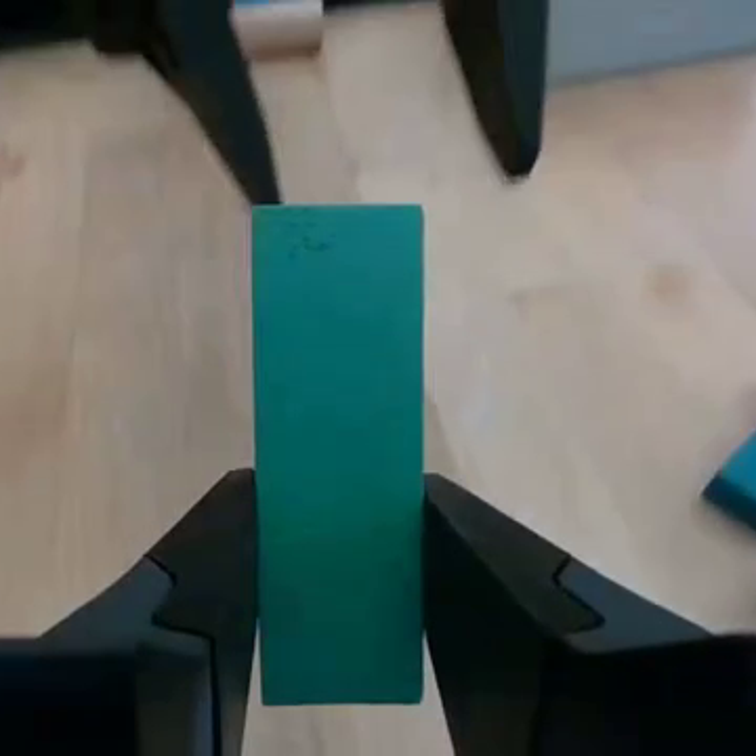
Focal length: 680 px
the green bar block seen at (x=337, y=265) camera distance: 95 millimetres
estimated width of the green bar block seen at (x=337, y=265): 23 millimetres
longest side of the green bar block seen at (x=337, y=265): 71 millimetres
